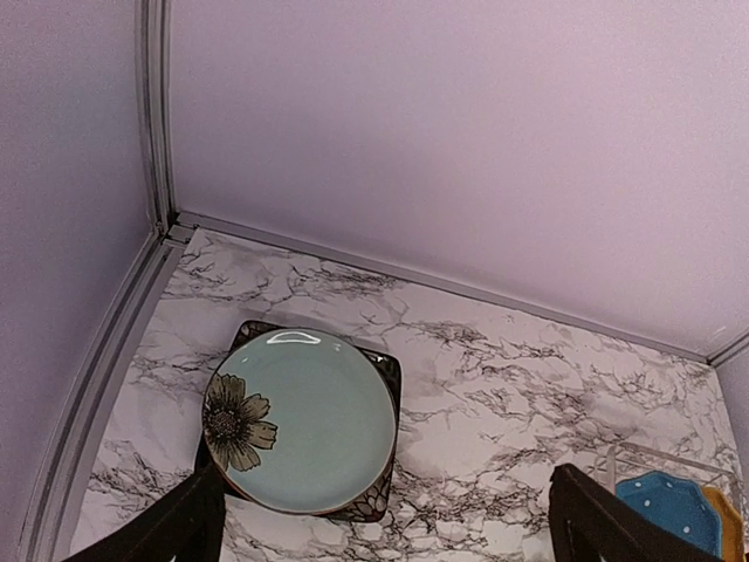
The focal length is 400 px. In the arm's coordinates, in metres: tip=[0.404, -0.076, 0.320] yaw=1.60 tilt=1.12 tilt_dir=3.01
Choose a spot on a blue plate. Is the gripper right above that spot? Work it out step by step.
Blue plate: pixel (672, 502)
Spot straight below the gripper: (289, 537)
Error right in the picture ≈ 0.372 m
Error up in the picture ≈ -0.008 m (measured parallel to the ground, though from here the point appears above the landing spot)
Picture right, in the arm's axes = (cos(yaw), sin(yaw)) = (cos(1.60), sin(1.60)) = (-0.029, 1.000)
Picture up, in the arm's axes = (-sin(yaw), cos(yaw)) = (-1.000, -0.029)
Move = error right × picture right + error up × picture up = 0.372 × (-0.029, 1.000) + (-0.008) × (-1.000, -0.029) = (-0.003, 0.372) m
Target = tip + move = (0.404, -0.076) + (-0.003, 0.372) = (0.401, 0.296) m
Distance to move = √((-0.003)² + 0.372²) = 0.372 m
Lined up (within 0.02 m)? 0.372 ≥ 0.02, so no
